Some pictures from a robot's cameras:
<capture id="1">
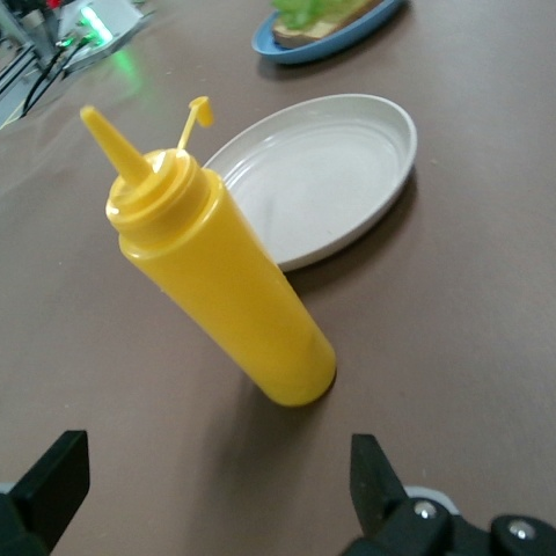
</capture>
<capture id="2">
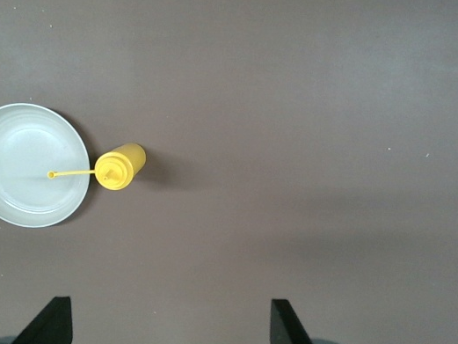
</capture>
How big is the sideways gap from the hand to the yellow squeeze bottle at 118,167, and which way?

left: 3.1 inches

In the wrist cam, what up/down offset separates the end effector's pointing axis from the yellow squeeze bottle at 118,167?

up: 1.9 inches

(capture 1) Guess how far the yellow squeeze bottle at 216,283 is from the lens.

about 6.5 inches

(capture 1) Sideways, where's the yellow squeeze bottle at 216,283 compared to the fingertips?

left: 0.1 inches

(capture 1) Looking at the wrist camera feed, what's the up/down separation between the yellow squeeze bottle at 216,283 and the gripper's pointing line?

up: 2.3 inches

